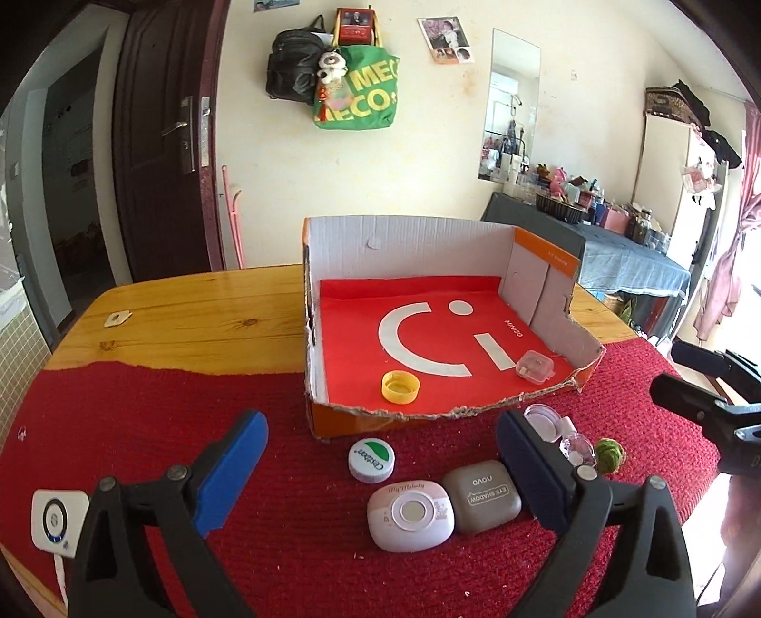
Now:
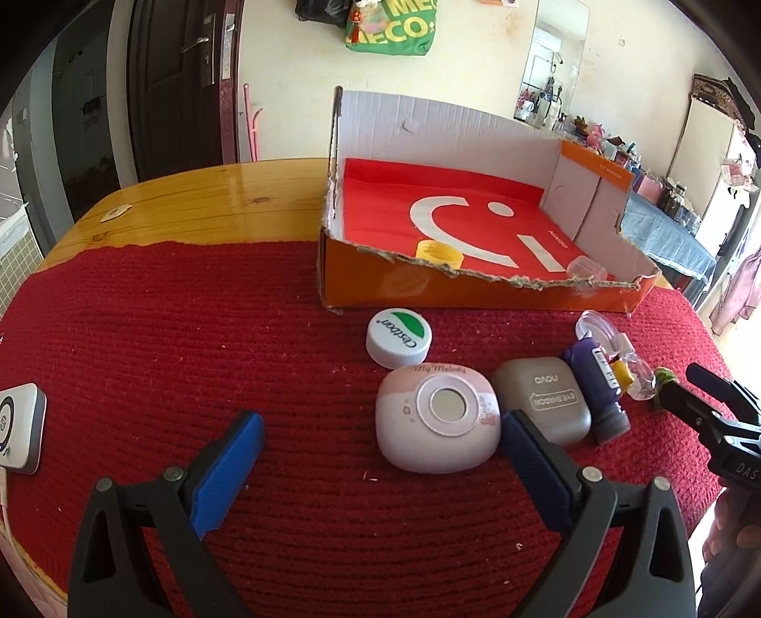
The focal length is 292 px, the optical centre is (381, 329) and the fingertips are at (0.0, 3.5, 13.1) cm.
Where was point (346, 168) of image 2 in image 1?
[321, 290]
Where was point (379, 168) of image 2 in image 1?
[350, 286]
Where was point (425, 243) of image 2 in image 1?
[389, 376]
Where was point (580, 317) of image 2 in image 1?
[525, 412]
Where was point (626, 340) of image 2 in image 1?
[568, 422]
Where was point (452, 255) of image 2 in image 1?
[410, 385]
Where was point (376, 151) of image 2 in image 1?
[346, 270]
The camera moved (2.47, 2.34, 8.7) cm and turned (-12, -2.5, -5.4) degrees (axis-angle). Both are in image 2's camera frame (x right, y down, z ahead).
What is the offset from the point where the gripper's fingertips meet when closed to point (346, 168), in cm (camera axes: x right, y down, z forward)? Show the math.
Match in image 1: (321, 290)
Lens distortion: too large to triangulate
Depth: about 27.6 cm
Right of the camera: about -3.7 cm
Down from the camera: about -17.2 cm
From the fingertips = (right, down, depth) - fingertips = (-3.7, -17.2, 27.6) - (0.0, 3.5, 13.1) = (-3.7, -20.7, 14.5) cm
Between the fingers? no
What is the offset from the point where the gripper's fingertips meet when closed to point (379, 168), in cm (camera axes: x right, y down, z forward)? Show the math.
Match in image 1: (350, 286)
Lens distortion: too large to triangulate
Depth: about 28.0 cm
Right of the camera: about -0.1 cm
Down from the camera: about -17.3 cm
From the fingertips = (right, down, depth) - fingertips = (-0.1, -17.3, 28.0) - (0.0, 3.5, 13.1) = (-0.1, -20.8, 14.9) cm
Between the fingers? no
